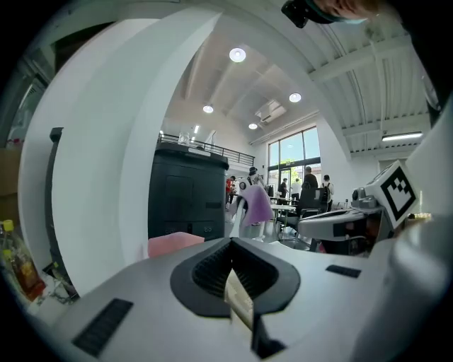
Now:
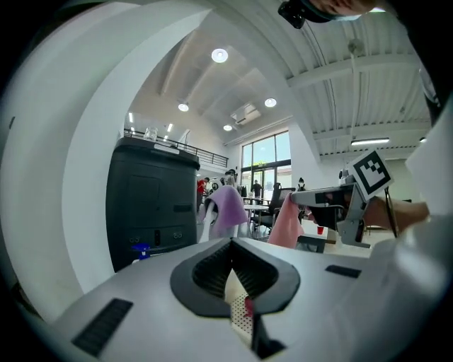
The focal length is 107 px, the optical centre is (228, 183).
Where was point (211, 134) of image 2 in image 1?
[236, 134]
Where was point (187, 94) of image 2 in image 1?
[210, 95]
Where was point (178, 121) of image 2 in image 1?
[203, 123]
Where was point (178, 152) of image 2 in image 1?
[210, 154]
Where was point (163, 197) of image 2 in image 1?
[196, 195]
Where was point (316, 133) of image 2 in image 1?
[345, 128]
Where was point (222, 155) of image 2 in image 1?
[248, 154]
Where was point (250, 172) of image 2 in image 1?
[277, 171]
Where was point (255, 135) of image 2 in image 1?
[282, 132]
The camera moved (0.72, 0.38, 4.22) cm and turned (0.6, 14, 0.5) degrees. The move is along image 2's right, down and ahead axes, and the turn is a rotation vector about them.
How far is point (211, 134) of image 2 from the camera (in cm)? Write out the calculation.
Same point in image 1: (236, 134)
Lens distortion: small
Without the rotation = (236, 134) rotated by (-0.6, -14, -0.5) degrees = (209, 135)
Disparity in x = 209 - 211 = -2 px, too small to triangulate
Depth by eye: about 626.0 cm
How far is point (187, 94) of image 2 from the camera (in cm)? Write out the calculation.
Same point in image 1: (210, 95)
Lens distortion: too large to triangulate
Depth by eye: about 406.6 cm
